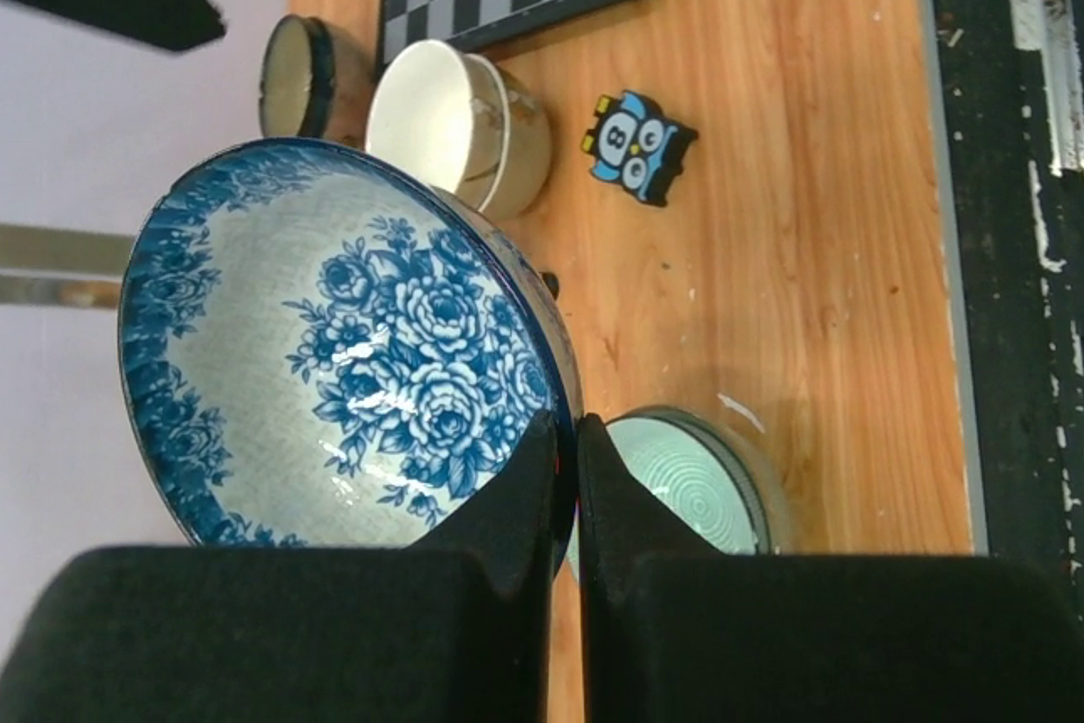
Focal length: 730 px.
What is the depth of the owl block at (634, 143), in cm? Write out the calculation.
Real size ≈ 5.2 cm
Edge pixels: (615, 183), (656, 102)
Size in the image = √((656 - 615)² + (183 - 102)²) = 91 px
Distance = focal length · real size / size in the image = 730 · 5.2 / 91 = 41.7 cm
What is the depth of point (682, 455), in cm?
32.8
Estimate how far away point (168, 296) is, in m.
0.171
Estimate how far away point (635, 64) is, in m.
0.443
